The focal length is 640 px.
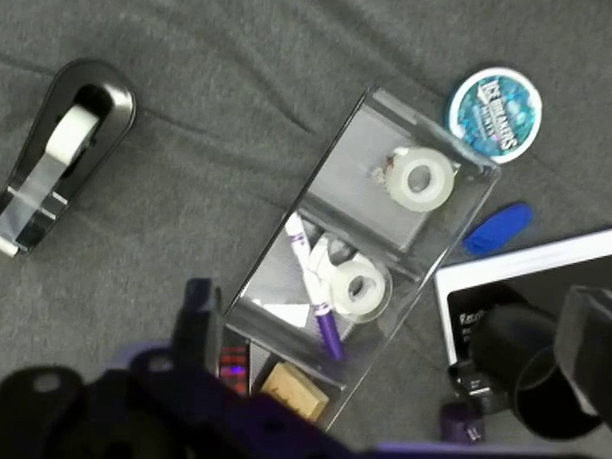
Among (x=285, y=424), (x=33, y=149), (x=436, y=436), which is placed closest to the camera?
(x=285, y=424)

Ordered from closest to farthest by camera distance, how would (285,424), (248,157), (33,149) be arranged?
(285,424), (33,149), (248,157)

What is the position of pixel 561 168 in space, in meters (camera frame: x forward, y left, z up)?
(0.566, -0.221, 0.053)

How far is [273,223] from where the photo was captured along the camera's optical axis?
0.545 m

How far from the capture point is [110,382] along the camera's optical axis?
4.51 inches

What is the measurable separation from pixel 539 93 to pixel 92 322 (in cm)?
43.3

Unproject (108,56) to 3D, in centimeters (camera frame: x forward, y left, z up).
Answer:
(51.1, 16.0, 14.1)

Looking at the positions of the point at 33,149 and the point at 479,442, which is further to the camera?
the point at 479,442

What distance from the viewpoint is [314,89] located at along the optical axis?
533 millimetres

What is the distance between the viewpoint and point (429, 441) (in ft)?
1.985

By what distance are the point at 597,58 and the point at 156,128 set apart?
37.7 cm

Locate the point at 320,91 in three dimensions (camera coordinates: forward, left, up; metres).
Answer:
(0.534, -0.012, 0.115)

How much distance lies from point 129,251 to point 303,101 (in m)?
0.196

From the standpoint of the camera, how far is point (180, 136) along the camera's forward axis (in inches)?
20.74

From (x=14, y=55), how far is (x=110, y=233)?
0.531 ft

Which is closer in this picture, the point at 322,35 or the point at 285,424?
the point at 285,424

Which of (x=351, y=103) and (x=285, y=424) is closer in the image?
(x=285, y=424)

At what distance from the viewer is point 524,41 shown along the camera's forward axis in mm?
544

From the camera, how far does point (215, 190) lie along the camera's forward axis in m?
0.537

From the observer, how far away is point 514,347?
48.9 centimetres

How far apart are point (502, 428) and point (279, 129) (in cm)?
34.7

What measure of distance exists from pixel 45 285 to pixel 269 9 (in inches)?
11.78

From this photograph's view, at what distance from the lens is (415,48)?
534mm
